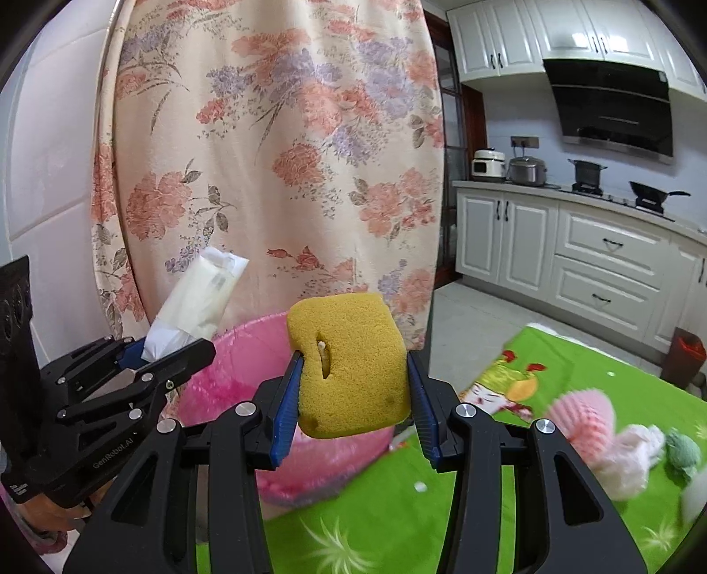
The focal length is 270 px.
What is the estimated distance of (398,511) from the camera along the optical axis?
178mm

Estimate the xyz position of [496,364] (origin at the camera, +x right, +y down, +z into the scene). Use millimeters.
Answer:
(198, 101, 336)

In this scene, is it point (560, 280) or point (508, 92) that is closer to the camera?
point (560, 280)

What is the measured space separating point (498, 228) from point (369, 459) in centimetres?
173.3

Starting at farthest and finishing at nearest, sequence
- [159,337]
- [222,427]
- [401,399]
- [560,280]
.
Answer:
[560,280] > [159,337] > [401,399] > [222,427]

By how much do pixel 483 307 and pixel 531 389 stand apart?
5.092 ft

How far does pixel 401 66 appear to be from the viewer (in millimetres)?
436

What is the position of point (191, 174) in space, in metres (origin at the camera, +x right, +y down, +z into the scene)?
(-0.234, -0.168, 0.310)

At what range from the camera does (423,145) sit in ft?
1.75

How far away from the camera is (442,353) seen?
4.374 ft

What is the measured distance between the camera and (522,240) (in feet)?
4.76

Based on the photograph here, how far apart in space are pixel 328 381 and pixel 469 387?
0.887 feet

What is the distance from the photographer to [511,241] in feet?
5.01

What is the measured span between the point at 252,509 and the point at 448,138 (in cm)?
234.7

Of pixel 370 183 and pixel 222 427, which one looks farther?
pixel 370 183

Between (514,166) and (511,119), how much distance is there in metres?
0.56

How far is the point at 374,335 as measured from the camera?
11.8cm

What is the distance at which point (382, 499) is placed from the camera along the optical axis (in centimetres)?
19.2

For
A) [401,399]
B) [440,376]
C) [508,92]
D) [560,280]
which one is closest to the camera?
[401,399]

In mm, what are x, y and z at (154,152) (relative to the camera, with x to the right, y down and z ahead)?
(-270, -187, 257)

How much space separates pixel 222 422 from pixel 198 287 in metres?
0.12

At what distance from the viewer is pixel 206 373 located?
0.27m

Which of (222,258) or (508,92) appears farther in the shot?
(508,92)
